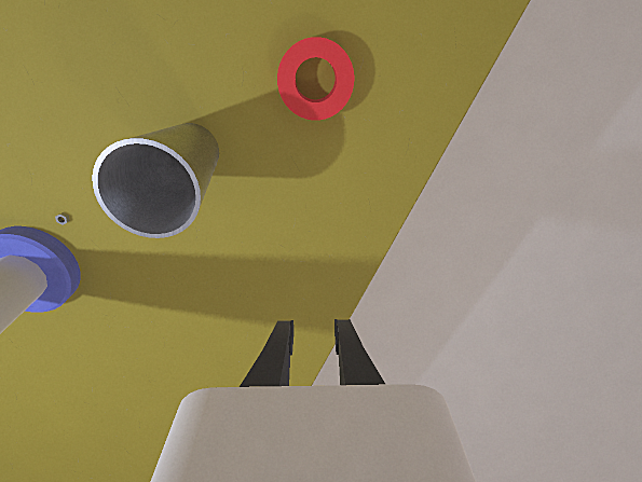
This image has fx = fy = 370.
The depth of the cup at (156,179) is 11 inches.
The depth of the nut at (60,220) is 14 inches.
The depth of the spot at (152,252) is 14 inches.
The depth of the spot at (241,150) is 13 inches.
